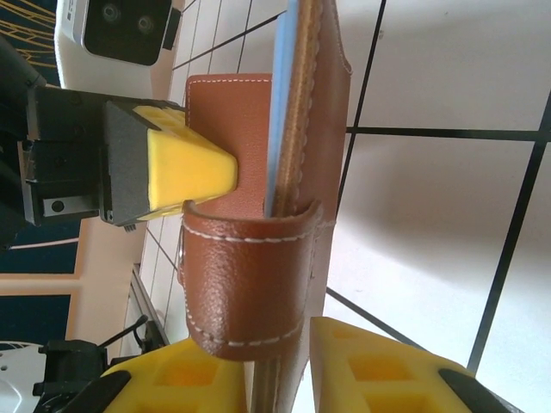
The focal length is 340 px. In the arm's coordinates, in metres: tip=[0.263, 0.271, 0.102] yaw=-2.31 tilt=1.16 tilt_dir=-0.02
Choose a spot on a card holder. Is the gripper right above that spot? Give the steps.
Card holder: pixel (253, 275)
Spot straight below the gripper: (466, 324)
Error right in the picture ≈ 0.036 m, ignoring height (the point only appears left of the landing spot because of the viewpoint)
Error up in the picture ≈ 0.011 m
Picture right, in the arm's axes = (cos(yaw), sin(yaw)) = (cos(-2.31), sin(-2.31)) = (-0.674, -0.739)
Picture up, in the arm's axes = (-sin(yaw), cos(yaw)) = (0.739, -0.674)
Move = error right × picture right + error up × picture up = 0.036 × (-0.674, -0.739) + 0.011 × (0.739, -0.674) = (-0.016, -0.034) m
Goal = tip + move = (0.263, 0.271) + (-0.016, -0.034) = (0.247, 0.237) m
Distance to move = √((-0.016)² + (-0.034)²) = 0.038 m
Lined up (within 0.02 m)? 0.038 ≥ 0.02, so no
